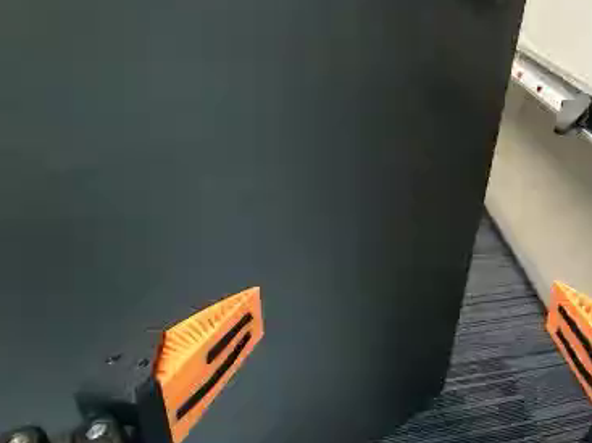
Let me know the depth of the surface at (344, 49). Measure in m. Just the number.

0.347

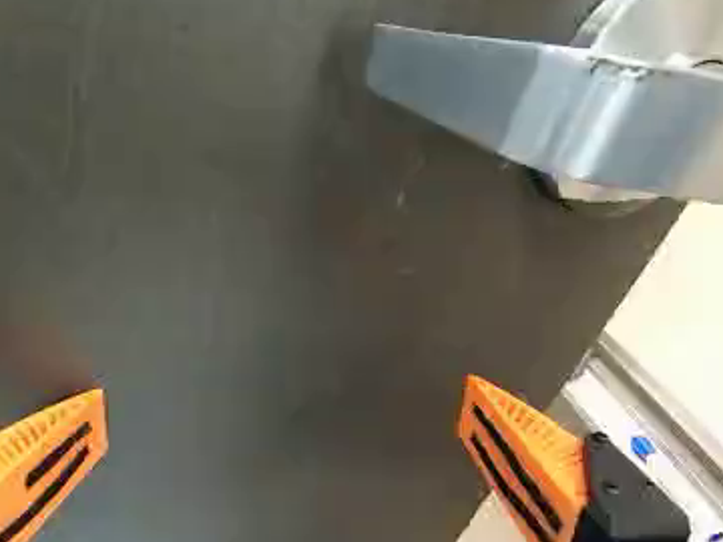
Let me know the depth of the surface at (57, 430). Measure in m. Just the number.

0.133

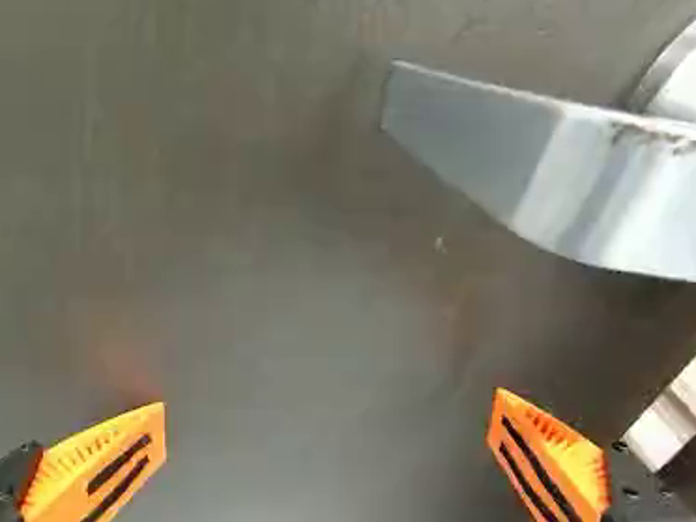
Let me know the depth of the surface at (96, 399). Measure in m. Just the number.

0.153

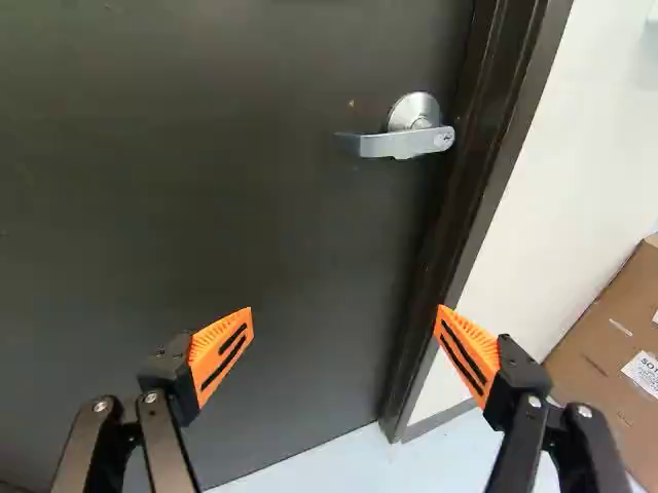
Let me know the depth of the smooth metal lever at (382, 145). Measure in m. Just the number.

0.274

